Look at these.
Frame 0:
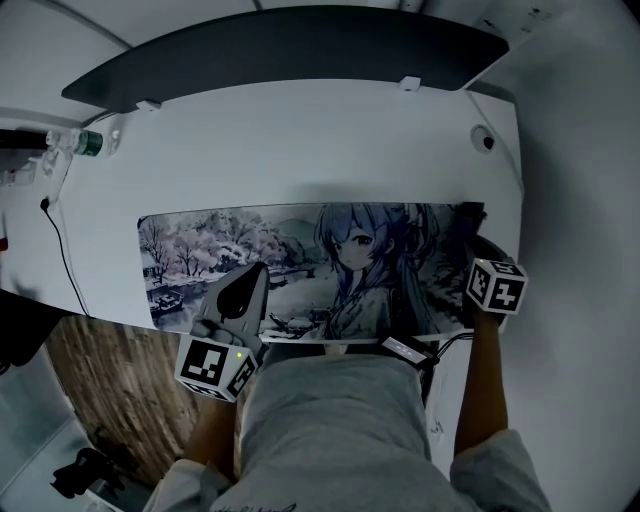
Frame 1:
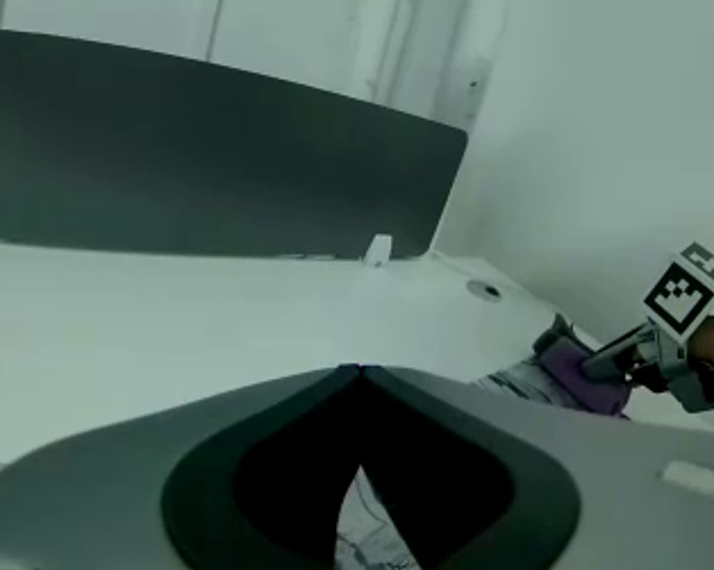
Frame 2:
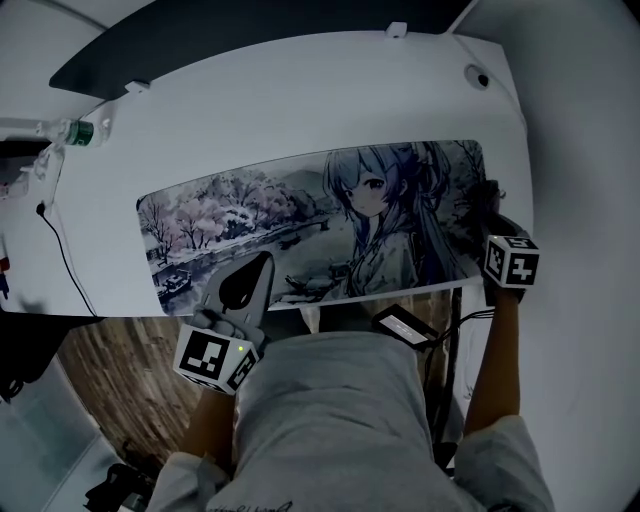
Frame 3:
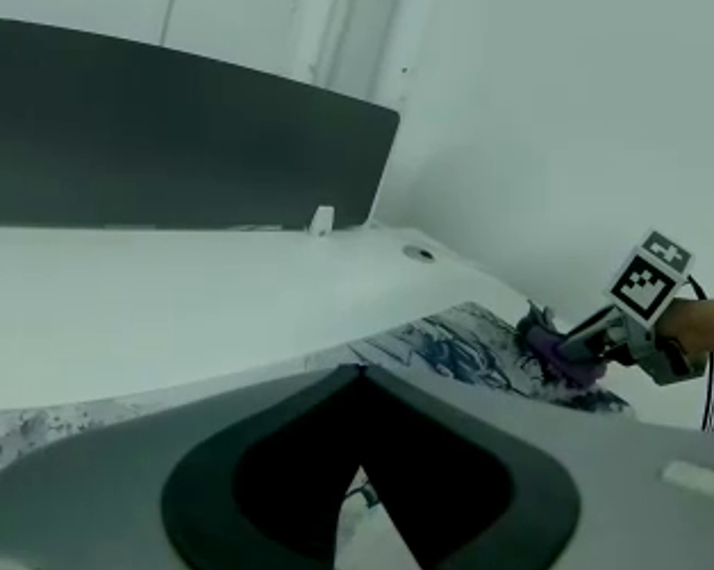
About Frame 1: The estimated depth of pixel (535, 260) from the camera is sixty-three centimetres.
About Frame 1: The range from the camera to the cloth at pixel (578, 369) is forty centimetres.
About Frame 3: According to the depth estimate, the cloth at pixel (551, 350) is forty-four centimetres from the camera.
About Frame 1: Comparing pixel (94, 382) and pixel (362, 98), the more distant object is pixel (362, 98).
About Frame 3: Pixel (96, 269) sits thirty-four centimetres from the camera.
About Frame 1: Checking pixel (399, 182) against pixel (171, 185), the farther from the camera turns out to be pixel (399, 182).
